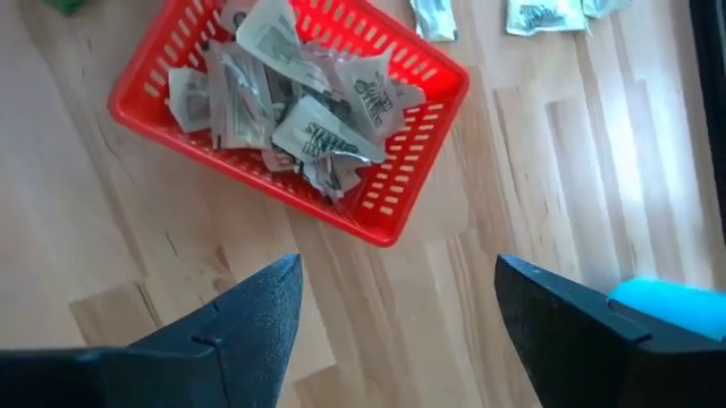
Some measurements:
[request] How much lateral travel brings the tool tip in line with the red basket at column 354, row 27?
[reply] 1.9 cm left
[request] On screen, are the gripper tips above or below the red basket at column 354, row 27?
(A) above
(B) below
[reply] (B) below
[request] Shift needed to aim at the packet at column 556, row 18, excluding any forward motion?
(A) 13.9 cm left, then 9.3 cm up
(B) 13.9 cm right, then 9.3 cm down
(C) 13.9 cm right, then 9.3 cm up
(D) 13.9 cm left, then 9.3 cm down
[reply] (C) 13.9 cm right, then 9.3 cm up
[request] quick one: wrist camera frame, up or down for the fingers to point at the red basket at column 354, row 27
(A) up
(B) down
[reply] (A) up
